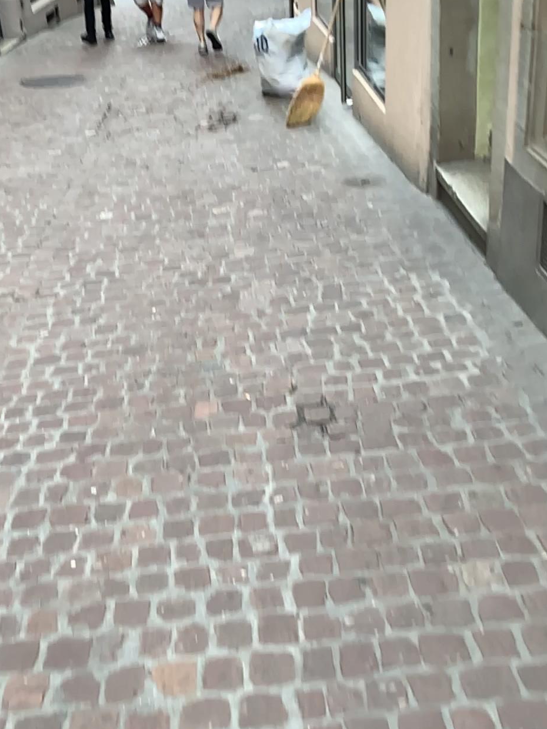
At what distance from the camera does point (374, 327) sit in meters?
3.54

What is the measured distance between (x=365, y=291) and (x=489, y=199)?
0.68 m

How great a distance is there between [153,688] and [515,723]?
736mm

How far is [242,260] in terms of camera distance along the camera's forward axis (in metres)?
4.24

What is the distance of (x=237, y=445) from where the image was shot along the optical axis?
2867 mm

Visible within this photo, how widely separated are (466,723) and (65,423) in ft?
5.45

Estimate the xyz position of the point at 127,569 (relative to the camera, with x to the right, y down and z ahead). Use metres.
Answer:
(-0.37, 0.51, 2.38)

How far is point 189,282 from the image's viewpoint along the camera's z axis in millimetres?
4050

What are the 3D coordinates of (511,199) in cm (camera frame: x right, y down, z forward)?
(90, -63, 355)

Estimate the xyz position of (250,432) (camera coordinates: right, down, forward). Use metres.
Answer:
(-0.07, 0.21, 2.93)

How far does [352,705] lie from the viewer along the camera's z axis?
1936mm

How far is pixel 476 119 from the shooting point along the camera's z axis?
4.55 metres

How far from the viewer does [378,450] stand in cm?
279

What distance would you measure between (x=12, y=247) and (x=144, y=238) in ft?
2.19

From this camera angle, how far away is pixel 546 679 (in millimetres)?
1950

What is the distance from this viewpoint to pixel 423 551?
2.35 meters

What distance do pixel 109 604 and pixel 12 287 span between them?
7.32 ft

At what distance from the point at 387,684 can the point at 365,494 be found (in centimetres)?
68
